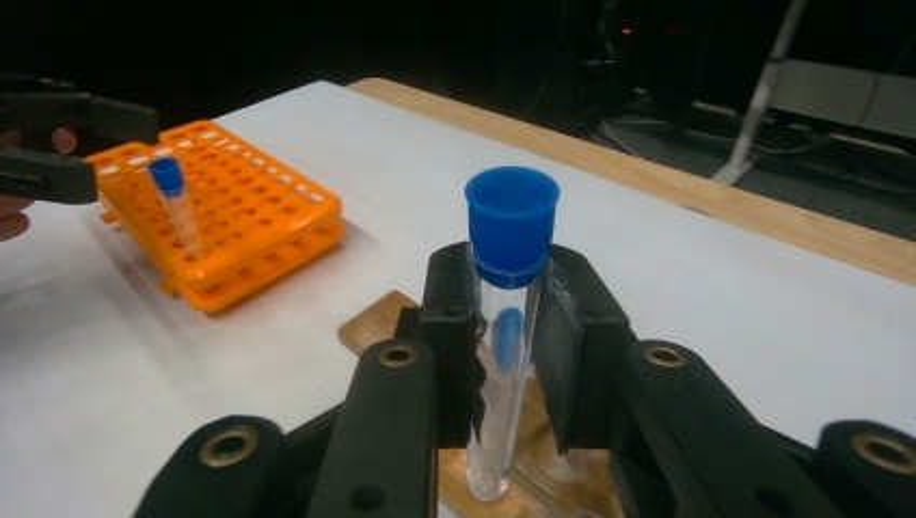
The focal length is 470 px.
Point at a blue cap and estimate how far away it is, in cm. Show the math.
Position in the image: (510, 193)
Edge pixels: (512, 167), (512, 285)
Size in pixels = 285 - 167 = 118 px
True size ≈ 1.9 cm
Depth = focal length × true size / size in pixels = 470 × 1.9 / 118 = 7.6 cm
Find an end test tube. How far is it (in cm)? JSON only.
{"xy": [163, 167], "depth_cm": 26.7}
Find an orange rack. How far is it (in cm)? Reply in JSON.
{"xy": [264, 212], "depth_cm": 34.9}
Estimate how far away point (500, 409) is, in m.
0.095
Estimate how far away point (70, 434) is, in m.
0.265
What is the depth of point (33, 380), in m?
0.295
